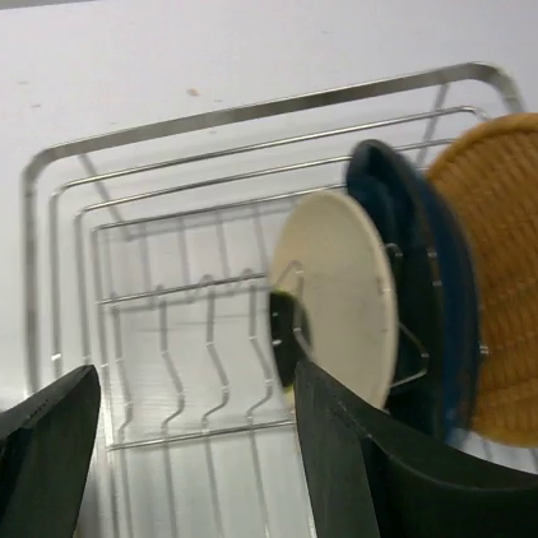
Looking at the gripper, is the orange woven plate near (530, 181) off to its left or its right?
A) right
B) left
A)
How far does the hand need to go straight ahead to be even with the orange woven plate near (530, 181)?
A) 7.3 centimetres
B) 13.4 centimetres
B)
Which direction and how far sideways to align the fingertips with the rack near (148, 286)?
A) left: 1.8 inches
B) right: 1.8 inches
A)
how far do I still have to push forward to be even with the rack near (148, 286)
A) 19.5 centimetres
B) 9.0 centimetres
A)
